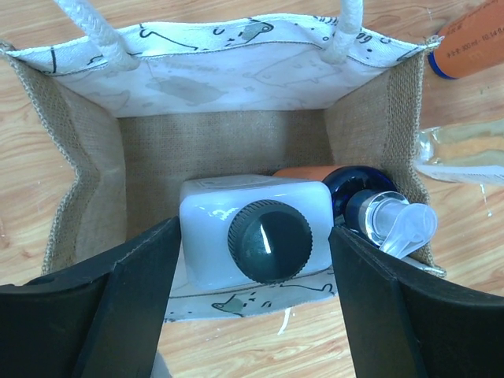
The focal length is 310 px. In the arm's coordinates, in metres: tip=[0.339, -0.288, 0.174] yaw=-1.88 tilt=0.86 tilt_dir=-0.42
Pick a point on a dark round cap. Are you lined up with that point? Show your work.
Dark round cap: at (268, 239)
Going straight down, the gripper lands at: (255, 230)
Error right in the image: about 0.004 m
Error up in the image: about -0.002 m
Image right, in the arm's axes = (cos(yaw), sin(yaw)) = (cos(-1.88), sin(-1.88)) = (-0.304, -0.953)
Image up, in the arm's axes = (-sin(yaw), cos(yaw)) = (0.953, -0.304)
Move = error right * image right + error up * image up = 0.004 * (-0.304, -0.953) + (-0.002) * (0.953, -0.304) = (-0.003, -0.003) m
Target = tip + move = (0.339, -0.288) + (-0.003, -0.003) = (0.336, -0.291) m
Length of the move = sqrt((-0.003)^2 + (-0.003)^2) = 0.004 m
Lined up (within 0.02 m)? 0.004 < 0.02, so yes
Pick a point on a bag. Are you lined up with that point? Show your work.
Bag: at (90, 165)
Going straight down, the gripper lands at: (255, 230)
Error right in the image: about -0.092 m
Error up in the image: about 0.031 m
Image right, in the arm's axes = (cos(yaw), sin(yaw)) = (cos(-1.88), sin(-1.88)) = (-0.304, -0.953)
Image up, in the arm's axes = (-sin(yaw), cos(yaw)) = (0.953, -0.304)
Move = error right * image right + error up * image up = -0.092 * (-0.304, -0.953) + 0.031 * (0.953, -0.304) = (0.058, 0.078) m
Target = tip + move = (0.339, -0.288) + (0.058, 0.078) = (0.397, -0.210) m
Length of the move = sqrt(0.058^2 + 0.078^2) = 0.097 m
Lined up (within 0.02 m)? 0.097 >= 0.02, so no
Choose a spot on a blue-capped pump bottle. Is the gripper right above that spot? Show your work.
Blue-capped pump bottle: at (386, 216)
Going straight down, the gripper lands at: (255, 230)
Error right in the image: about 0.058 m
Error up in the image: about 0.008 m
Image right, in the arm's axes = (cos(yaw), sin(yaw)) = (cos(-1.88), sin(-1.88)) = (-0.304, -0.953)
Image up, in the arm's axes = (-sin(yaw), cos(yaw)) = (0.953, -0.304)
Move = error right * image right + error up * image up = 0.058 * (-0.304, -0.953) + 0.008 * (0.953, -0.304) = (-0.010, -0.058) m
Target = tip + move = (0.339, -0.288) + (-0.010, -0.058) = (0.329, -0.346) m
Length of the move = sqrt((-0.010)^2 + (-0.058)^2) = 0.059 m
Lined up (within 0.02 m)? 0.059 >= 0.02, so no
